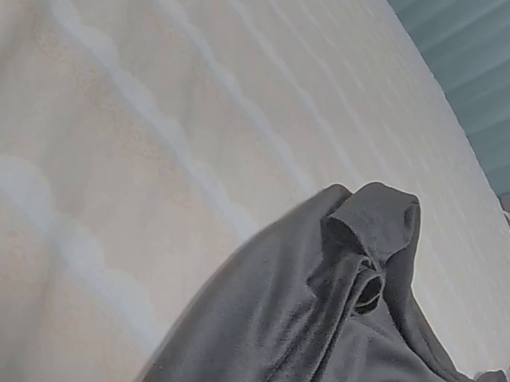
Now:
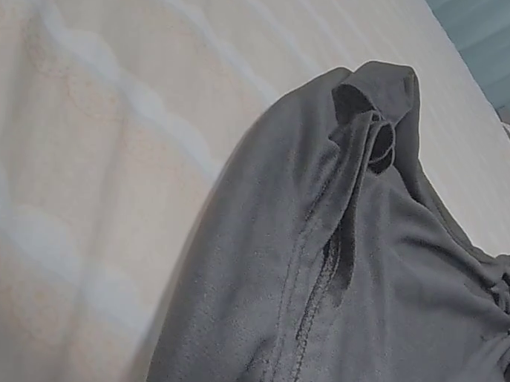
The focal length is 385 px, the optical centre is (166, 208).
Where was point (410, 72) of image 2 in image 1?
[413, 200]
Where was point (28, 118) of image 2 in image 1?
out of view
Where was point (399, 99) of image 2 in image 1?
[396, 235]
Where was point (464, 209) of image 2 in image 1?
[455, 325]
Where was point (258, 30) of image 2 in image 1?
[246, 142]
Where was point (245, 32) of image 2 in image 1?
[229, 147]
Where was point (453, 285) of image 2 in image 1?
out of view
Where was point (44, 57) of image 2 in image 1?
out of view
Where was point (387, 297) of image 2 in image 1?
out of view
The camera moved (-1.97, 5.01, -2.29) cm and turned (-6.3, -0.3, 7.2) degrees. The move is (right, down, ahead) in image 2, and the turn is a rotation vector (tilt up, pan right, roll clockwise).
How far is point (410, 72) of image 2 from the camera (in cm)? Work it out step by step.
In image 1: (413, 200)
Lens distortion: too large to triangulate
Depth ~ 24.7 cm
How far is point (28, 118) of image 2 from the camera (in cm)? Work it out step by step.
In image 1: out of view, so can't triangulate
Depth ~ 12.8 cm
